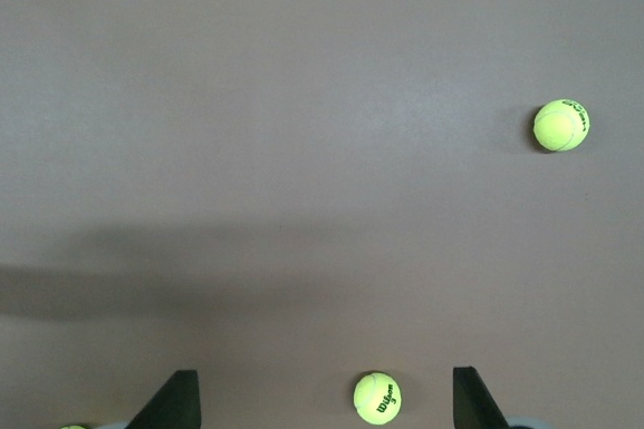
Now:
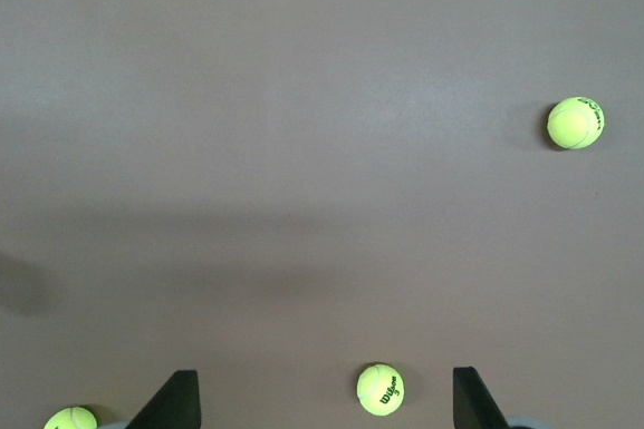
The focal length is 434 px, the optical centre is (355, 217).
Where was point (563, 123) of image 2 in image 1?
[548, 125]
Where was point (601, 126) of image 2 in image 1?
[586, 127]
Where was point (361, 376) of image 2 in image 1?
[357, 385]
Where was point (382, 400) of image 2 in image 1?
[379, 409]
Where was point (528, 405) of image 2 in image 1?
[527, 408]
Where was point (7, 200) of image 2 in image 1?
[0, 220]
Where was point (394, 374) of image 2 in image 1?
[391, 383]
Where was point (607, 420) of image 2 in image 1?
[607, 422]
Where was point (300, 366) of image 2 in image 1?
[297, 376]
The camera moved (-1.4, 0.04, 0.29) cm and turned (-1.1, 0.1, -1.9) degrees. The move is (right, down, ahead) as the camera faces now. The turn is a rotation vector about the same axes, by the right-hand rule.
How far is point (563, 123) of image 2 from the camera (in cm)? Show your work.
In image 1: (548, 125)
Lens distortion: small
With the camera's turn undone = (548, 125) rotated by (1.1, -0.1, 1.9) degrees = (551, 123)
Disparity in x = 551 - 563 = -12 px
Pixels from centre = 551 - 355 = 196 px
Depth = (focal length * move right - pixels from centre * move ahead) / disparity = (434 * (-1.4) - 196 * 0.29) / (-12) = (-607.6 - 56.84) / (-12) = -664.44 / (-12) = 55.4 cm
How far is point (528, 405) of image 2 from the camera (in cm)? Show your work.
In image 1: (527, 408)
Lens distortion: small
With the camera's turn undone = (527, 408) rotated by (1.1, -0.1, 1.9) degrees = (518, 404)
Disparity in x = 518 - 528 = -10 px
Pixels from centre = 518 - 355 = 163 px
Depth = (focal length * move right - pixels from centre * move ahead) / disparity = (434 * (-1.4) - 163 * 0.29) / (-10) = (-607.6 - 47.27) / (-10) = -654.87 / (-10) = 65.5 cm
